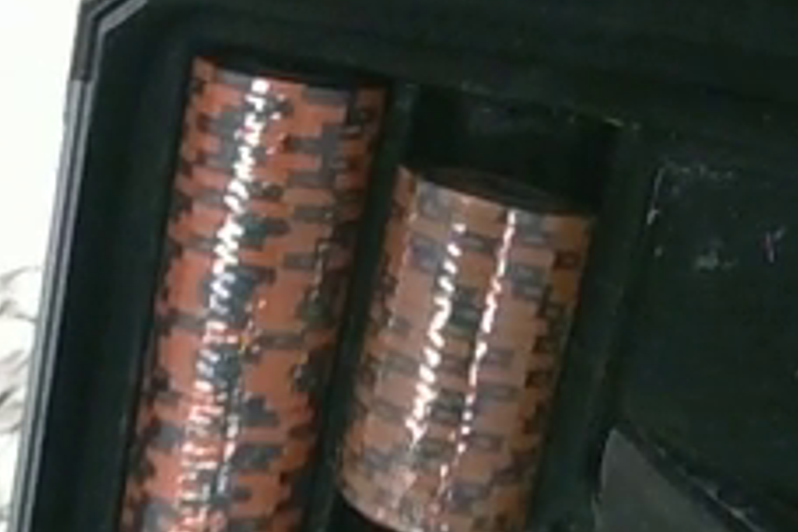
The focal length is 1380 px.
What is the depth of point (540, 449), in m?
0.27
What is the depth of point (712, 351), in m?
0.28
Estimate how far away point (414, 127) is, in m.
0.28
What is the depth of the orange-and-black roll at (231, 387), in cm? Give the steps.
Actual size ≈ 3.6 cm
Edge pixels: (147, 373), (320, 402)
Apparent size = sqrt((320 - 147)^2 + (402 - 373)^2) = 175 px
Depth = focal length * actual size / apparent size = 1380 * 3.6 / 175 = 28.4 cm
